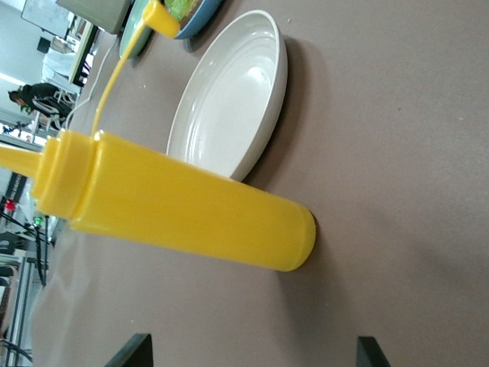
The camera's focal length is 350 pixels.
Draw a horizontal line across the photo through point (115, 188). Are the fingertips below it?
Yes.
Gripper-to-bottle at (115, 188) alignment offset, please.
Left 5.9 centimeters, then up 7.4 centimeters.
